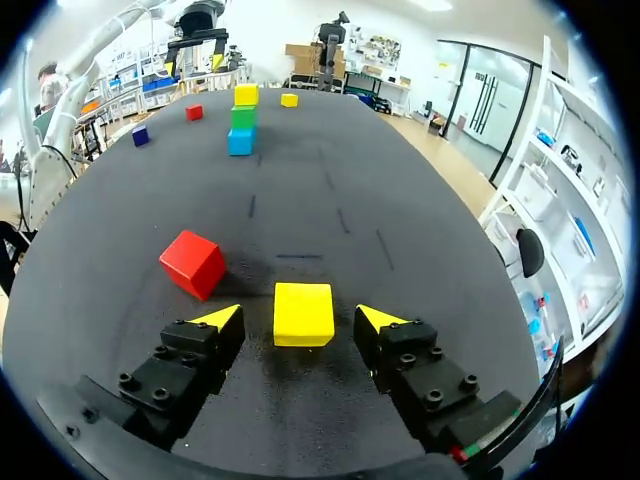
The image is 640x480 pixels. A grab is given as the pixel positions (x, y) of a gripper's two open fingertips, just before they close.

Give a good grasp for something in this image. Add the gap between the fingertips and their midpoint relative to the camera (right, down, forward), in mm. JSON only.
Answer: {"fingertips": [[191, 304], [224, 254]], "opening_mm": 45, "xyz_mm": [-66, 30, 129]}

